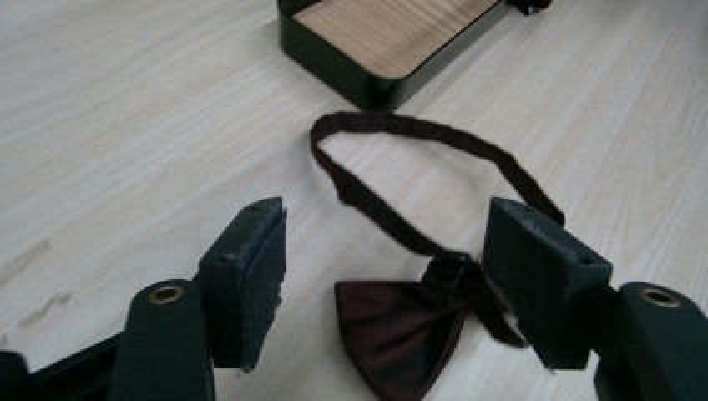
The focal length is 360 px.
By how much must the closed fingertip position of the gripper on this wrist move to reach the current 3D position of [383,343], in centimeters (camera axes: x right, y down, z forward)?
(0.2, 5.2, 3.6)

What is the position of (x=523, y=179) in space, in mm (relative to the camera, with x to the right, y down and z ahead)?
(94, -11, 198)

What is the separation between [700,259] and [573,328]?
0.218 meters

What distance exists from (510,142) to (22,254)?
0.265 meters

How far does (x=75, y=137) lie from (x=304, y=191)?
0.120 meters

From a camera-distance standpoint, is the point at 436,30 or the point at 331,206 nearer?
the point at 331,206

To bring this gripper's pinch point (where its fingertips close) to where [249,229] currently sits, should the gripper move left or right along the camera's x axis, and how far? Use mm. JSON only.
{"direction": "left", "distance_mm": 34}

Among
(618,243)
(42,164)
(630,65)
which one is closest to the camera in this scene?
(42,164)

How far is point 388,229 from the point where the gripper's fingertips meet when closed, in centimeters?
4.8

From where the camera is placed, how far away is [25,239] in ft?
0.512

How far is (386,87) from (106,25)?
7.16 inches

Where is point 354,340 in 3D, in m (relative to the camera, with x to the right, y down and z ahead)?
(0.001, 0.058, 0.150)

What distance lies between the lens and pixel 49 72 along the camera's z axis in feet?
0.660

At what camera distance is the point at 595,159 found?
0.242 metres

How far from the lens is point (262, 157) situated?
0.647ft

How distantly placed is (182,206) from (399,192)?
0.112m

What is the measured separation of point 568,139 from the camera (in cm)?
24.7

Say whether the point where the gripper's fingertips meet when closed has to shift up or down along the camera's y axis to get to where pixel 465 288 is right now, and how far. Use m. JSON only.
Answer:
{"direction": "down", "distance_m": 0.030}

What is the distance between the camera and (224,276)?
2.72 inches

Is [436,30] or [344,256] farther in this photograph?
[436,30]

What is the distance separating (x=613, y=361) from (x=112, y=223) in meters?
0.188

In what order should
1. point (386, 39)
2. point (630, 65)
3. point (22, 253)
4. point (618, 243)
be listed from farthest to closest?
point (630, 65), point (386, 39), point (618, 243), point (22, 253)

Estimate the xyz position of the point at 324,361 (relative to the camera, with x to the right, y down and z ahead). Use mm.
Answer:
(-12, 69, 153)

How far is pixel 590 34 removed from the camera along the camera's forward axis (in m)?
0.323

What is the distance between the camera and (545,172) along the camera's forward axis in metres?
0.228

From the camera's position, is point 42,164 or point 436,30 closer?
point 42,164

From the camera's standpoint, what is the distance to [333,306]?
0.540ft
